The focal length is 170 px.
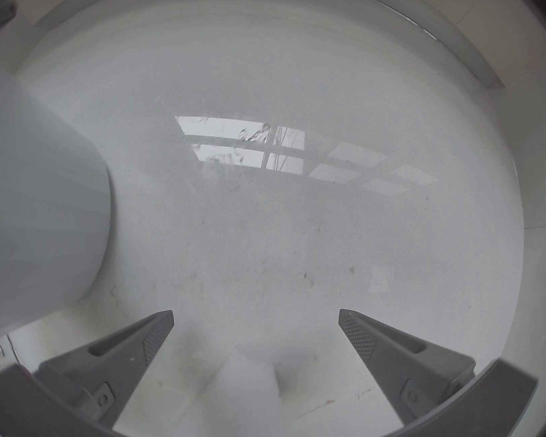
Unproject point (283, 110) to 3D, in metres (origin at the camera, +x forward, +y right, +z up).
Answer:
(0.152, 0.012, 0.102)

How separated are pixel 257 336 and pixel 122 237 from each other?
0.142m

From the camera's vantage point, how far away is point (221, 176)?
0.447 ft

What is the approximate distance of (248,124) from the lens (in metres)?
0.145

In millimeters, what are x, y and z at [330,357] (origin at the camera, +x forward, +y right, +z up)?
(131, 56, -126)

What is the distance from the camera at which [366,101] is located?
172 millimetres

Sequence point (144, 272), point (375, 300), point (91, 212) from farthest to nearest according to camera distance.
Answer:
point (375, 300) → point (144, 272) → point (91, 212)

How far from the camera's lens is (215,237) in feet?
0.426

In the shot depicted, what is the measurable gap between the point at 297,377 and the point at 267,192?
16.9cm

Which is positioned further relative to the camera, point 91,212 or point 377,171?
point 377,171

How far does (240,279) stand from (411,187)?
199 millimetres

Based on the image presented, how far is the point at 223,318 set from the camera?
122mm

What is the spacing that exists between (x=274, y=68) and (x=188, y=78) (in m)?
0.093

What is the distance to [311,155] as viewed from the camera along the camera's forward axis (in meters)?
0.151

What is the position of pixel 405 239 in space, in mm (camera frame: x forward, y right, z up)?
(158, 136, -20)

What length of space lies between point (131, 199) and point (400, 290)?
0.269m

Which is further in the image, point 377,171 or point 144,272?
point 377,171

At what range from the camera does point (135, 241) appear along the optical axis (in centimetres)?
11.8

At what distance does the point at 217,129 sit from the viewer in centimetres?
14.0

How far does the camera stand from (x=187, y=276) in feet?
0.402

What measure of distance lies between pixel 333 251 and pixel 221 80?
7.71 inches

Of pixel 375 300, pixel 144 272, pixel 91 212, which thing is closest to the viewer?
pixel 91 212

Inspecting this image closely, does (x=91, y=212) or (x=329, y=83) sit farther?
(x=329, y=83)
